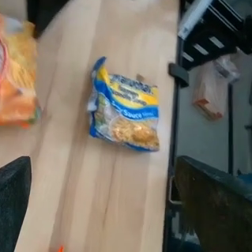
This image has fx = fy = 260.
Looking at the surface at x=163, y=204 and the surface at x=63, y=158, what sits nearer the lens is the surface at x=63, y=158.
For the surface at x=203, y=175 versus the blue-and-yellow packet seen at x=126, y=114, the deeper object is the blue-and-yellow packet seen at x=126, y=114.
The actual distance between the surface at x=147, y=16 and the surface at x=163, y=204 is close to 33.5 cm.
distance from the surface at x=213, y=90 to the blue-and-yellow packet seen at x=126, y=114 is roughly 185.2 cm
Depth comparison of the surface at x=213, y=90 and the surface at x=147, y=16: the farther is the surface at x=213, y=90.
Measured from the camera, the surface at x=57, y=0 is 27.0 cm away.
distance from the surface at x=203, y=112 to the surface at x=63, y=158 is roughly 182.6 cm
